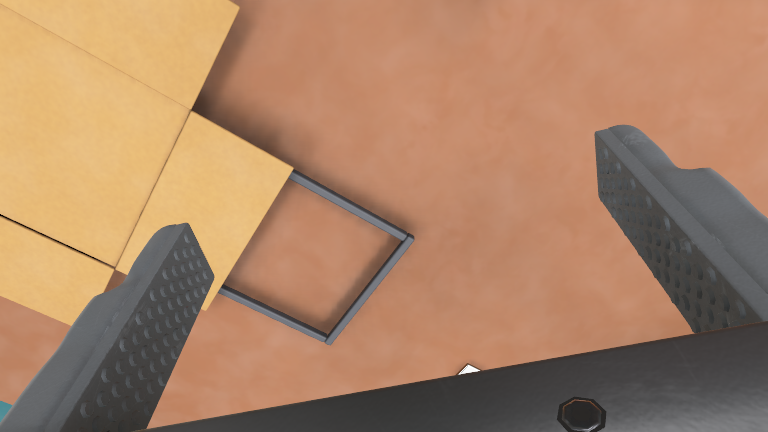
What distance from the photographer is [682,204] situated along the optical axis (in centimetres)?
10.5

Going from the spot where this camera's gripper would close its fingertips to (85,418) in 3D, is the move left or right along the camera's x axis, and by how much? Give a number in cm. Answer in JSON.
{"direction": "left", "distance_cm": 5.6}

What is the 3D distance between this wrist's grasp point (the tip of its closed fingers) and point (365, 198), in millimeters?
349

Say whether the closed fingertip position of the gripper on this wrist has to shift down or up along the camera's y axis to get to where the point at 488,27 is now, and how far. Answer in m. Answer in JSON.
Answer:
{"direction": "up", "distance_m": 0.142}

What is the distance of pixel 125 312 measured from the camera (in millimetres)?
121

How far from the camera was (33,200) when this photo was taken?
472mm

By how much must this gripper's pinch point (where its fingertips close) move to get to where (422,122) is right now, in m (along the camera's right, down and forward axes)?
(0.030, -0.076, 0.311)

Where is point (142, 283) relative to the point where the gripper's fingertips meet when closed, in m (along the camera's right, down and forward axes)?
(-0.059, 0.018, -0.022)

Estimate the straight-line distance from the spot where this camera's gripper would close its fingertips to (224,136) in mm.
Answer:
317

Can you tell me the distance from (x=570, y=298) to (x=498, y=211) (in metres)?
0.129

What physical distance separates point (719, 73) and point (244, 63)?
377mm

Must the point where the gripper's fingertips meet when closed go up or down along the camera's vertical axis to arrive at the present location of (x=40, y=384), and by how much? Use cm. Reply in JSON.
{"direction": "down", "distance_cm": 3.4}

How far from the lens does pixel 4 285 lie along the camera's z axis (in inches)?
20.30

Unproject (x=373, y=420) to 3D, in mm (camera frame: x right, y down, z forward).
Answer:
(-1, 23, 62)

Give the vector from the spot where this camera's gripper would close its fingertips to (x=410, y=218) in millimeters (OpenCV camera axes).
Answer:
(23, 4, 358)

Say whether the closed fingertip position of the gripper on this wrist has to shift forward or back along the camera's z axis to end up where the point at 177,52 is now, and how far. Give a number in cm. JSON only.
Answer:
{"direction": "forward", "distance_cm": 25.1}

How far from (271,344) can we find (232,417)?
0.546 meters

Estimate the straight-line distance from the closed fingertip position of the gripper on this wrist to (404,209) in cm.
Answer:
35.4

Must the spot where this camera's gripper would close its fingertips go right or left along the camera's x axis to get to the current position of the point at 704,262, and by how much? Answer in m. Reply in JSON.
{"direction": "right", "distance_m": 0.052}

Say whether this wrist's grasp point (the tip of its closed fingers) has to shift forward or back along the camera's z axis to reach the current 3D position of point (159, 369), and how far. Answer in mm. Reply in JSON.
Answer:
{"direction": "back", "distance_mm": 27}
